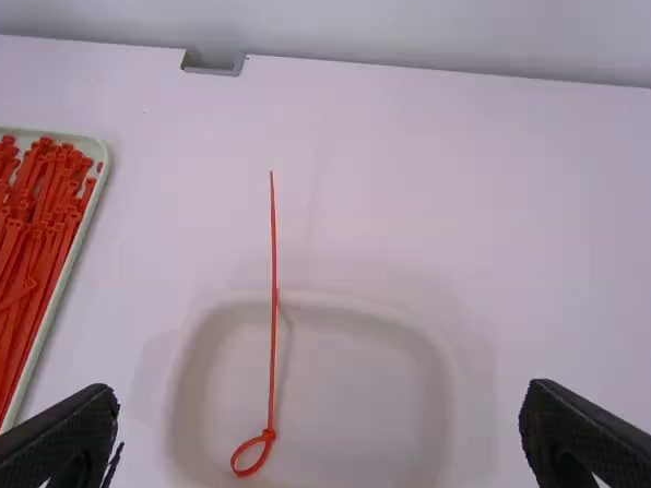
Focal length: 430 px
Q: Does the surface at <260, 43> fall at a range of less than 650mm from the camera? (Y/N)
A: Y
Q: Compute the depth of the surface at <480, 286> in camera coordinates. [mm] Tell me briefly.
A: Its depth is about 344mm.
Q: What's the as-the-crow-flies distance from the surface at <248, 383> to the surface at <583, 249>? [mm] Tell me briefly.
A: approx 291mm
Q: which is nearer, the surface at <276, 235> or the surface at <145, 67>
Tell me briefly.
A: The surface at <276, 235> is the nearer one.
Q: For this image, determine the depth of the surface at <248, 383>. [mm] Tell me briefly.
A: 315mm or so.
